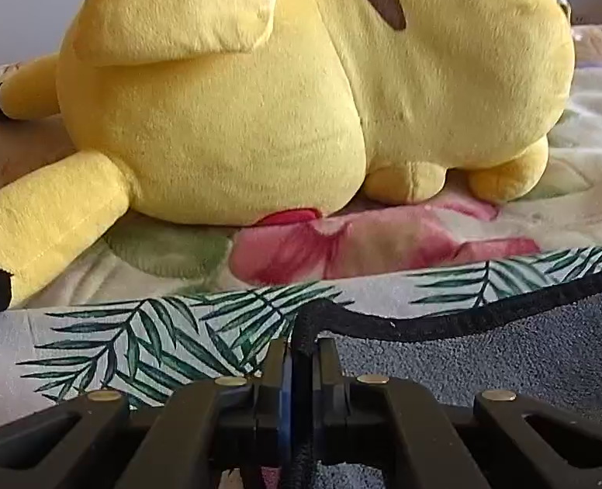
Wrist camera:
Looking at the point at 409,483 and the point at 574,369, what sits nearer the lens is the point at 409,483.
From the point at 20,258 to the point at 470,198 it is 31.6 centimeters.
Between the point at 20,258 and the point at 223,160, the lens is nearest to the point at 20,258.
From the viewpoint of this photo, the point at 189,15 is 28.6 centimeters away.
The point at 470,198 sits 42.7 centimeters from the camera.
The z-distance from the camera to the point at 223,264 is 35.3 centimeters.
